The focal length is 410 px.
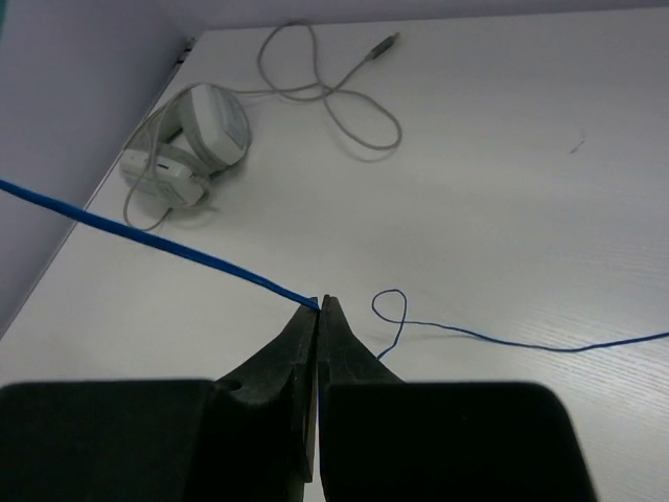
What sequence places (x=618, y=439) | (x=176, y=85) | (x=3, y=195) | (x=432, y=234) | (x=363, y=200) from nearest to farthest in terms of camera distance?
(x=618, y=439) → (x=432, y=234) → (x=363, y=200) → (x=3, y=195) → (x=176, y=85)

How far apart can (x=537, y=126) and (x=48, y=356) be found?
2.132 ft

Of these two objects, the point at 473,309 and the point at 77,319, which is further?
the point at 77,319

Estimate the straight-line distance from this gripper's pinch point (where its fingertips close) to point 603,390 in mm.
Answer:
266

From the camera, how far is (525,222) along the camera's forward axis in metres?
0.379

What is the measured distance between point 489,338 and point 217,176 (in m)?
0.404

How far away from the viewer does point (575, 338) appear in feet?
1.060

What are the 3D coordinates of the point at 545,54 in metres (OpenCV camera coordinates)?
(0.231, -0.220, 0.452)

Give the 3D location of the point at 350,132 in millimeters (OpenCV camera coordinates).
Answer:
(17, -150, 509)

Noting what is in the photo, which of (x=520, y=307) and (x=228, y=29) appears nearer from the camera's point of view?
(x=520, y=307)

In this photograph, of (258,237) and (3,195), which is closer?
(258,237)

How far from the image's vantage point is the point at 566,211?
36.9 centimetres

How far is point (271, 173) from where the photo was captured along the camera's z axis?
0.528 metres

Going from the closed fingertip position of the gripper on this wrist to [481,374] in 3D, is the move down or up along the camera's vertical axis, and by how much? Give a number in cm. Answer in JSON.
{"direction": "down", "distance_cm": 8.0}

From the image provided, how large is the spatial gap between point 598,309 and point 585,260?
1.67 inches

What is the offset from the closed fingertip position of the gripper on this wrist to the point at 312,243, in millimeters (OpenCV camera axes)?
(-22, -31, 308)

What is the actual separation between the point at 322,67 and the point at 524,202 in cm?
35.1

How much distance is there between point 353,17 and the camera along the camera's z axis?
60.1 centimetres

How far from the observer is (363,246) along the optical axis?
0.432 metres

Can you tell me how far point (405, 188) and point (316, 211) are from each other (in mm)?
104

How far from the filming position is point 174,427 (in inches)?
1.23

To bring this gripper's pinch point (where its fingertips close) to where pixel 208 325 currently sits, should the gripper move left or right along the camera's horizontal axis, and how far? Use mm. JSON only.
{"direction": "left", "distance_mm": 137}

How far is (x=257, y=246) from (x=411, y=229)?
7.11 inches

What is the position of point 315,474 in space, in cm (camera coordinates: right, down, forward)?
(-0.3, 3.3, 6.2)

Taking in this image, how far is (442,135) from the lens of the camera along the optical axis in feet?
1.495

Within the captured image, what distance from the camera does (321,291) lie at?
1.399ft

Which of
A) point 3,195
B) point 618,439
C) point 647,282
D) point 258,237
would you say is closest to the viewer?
point 618,439
